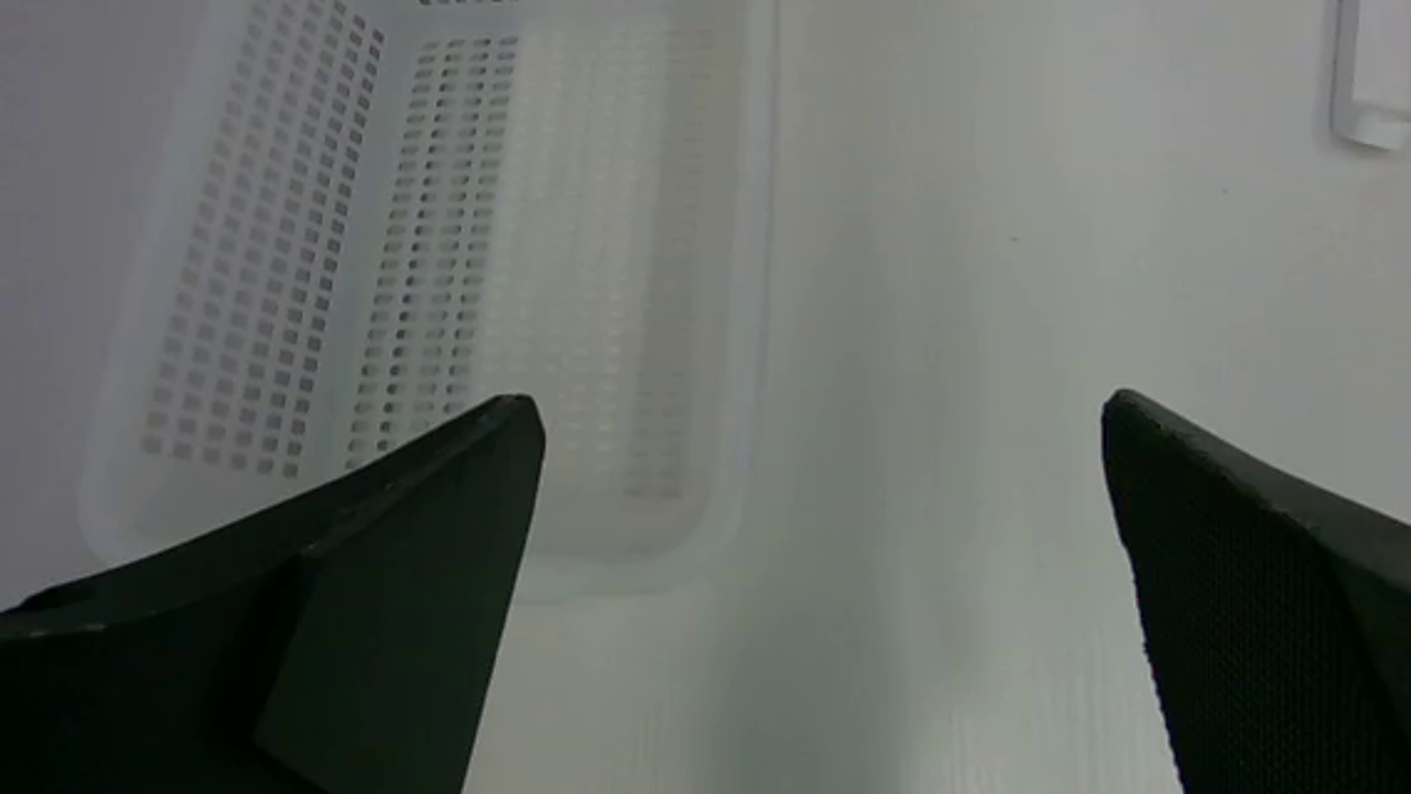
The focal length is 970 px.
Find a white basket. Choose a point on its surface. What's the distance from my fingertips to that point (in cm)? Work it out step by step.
Where the fingertips would meet: pixel (812, 417), depth ≈ 14.9 cm
White basket: pixel (464, 172), depth ≈ 52.2 cm
Ahead = object depth - fingertip depth = 52.2 - 14.9 = 37.3 cm
Right of the fingertips ≈ -18.5 cm
Down from the fingertips ≈ -8.4 cm
Total distance = √(ahead² + right² + down²) = √(37.3² + (-18.5)² + (-8.4)²) = 42.5 cm
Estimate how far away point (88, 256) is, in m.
0.382
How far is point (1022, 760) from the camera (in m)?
0.409
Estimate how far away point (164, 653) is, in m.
0.066
